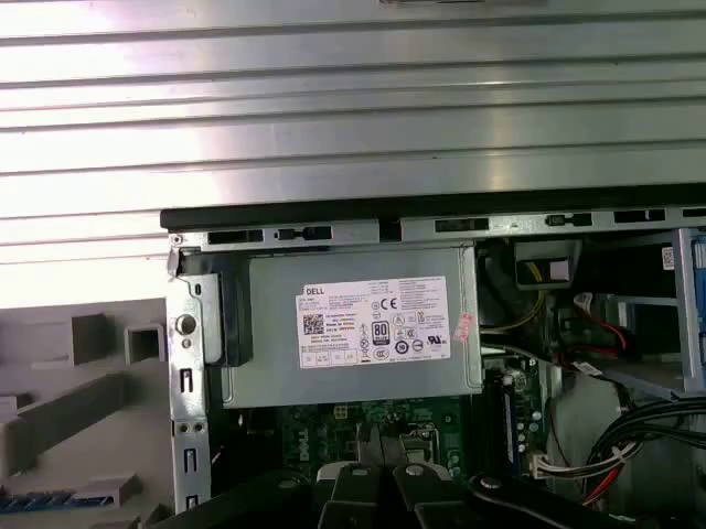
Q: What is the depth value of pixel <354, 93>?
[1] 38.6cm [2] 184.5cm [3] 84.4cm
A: [1]
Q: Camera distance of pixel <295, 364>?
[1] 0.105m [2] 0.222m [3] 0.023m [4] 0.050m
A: [2]
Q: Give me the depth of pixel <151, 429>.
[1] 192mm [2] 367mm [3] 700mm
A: [2]
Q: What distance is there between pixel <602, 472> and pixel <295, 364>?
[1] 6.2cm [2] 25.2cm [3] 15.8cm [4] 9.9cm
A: [2]
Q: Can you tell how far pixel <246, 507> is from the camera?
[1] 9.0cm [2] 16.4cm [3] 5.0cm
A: [1]
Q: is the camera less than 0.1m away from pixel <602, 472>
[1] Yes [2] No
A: [2]
